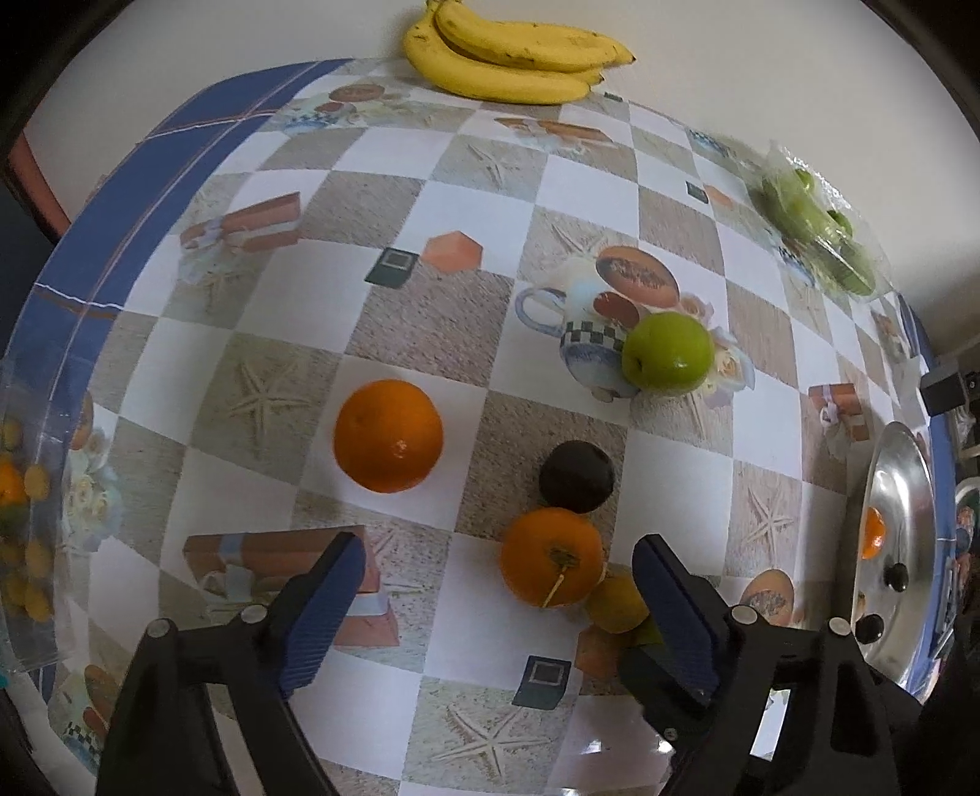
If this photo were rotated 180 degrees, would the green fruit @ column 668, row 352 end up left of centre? yes
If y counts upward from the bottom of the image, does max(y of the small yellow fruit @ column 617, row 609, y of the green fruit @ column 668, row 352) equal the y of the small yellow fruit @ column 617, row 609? no
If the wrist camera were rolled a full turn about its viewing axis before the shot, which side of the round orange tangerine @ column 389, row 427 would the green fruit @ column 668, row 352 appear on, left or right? right
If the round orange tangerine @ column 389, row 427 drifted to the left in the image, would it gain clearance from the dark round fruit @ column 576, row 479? yes
